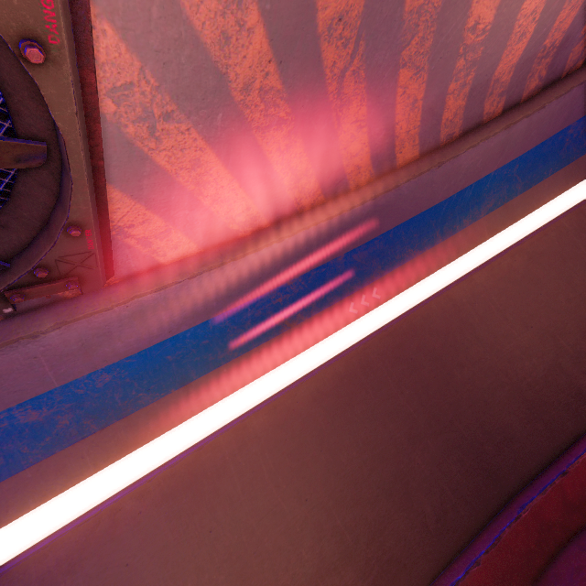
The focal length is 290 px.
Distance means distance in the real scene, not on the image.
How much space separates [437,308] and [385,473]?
592 cm

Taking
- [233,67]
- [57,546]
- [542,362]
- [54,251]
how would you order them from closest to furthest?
[54,251] < [233,67] < [57,546] < [542,362]

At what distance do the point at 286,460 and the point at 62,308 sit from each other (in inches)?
269

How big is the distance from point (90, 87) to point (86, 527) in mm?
8803

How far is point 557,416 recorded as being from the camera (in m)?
9.95

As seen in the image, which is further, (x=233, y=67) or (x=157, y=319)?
(x=157, y=319)

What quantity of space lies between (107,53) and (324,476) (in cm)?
1007

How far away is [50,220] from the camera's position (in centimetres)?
384

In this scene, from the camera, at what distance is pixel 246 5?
3746 mm

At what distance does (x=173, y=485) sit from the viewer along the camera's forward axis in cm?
758

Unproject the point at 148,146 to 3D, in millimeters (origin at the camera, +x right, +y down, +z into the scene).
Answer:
(-2261, -2304, 4594)

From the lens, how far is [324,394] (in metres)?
9.44

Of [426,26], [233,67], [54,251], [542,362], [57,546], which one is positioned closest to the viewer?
[54,251]

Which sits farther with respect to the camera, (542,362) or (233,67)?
(542,362)

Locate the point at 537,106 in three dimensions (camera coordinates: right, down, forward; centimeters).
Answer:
(809, -618, 971)

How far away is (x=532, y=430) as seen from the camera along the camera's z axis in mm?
9750

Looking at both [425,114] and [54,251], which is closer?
[54,251]

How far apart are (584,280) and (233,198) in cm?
1352

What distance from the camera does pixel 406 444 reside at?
923 centimetres

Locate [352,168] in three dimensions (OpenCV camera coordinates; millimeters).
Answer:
(1611, -3409, 7992)

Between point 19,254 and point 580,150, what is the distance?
699 inches

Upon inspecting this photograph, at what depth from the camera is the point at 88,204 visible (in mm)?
3588

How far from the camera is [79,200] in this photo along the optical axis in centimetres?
347
